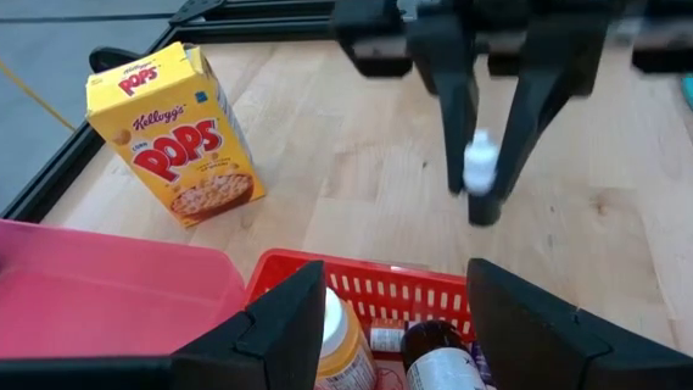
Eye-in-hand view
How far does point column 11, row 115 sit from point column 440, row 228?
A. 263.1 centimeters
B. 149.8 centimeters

A

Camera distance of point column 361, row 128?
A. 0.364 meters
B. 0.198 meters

A

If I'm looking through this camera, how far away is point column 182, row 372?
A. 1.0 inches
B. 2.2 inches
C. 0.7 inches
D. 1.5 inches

D

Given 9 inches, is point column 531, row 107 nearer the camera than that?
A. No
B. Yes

B

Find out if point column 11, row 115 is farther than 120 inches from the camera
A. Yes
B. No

B

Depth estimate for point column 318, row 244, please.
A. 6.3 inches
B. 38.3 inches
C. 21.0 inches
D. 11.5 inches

D

